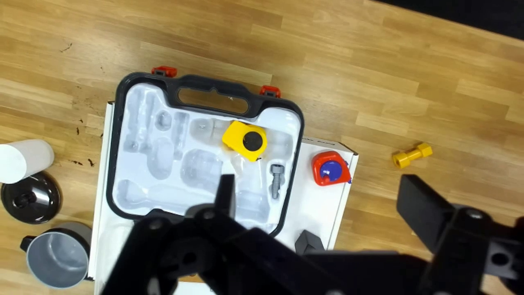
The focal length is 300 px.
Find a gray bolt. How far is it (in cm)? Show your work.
Pixel: (277, 168)
Edge pixels: (277, 164), (277, 198)
Apparent size = 198 - 164 = 34 px
Actual size ≈ 5.4 cm
Distance = focal length * actual size / apparent size = 300 * 5.4 / 34 = 47.6 cm
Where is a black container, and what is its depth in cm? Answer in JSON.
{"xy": [193, 82], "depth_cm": 44.2}
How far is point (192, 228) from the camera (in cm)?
11.2
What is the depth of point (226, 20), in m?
0.57
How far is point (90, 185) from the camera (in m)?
0.62
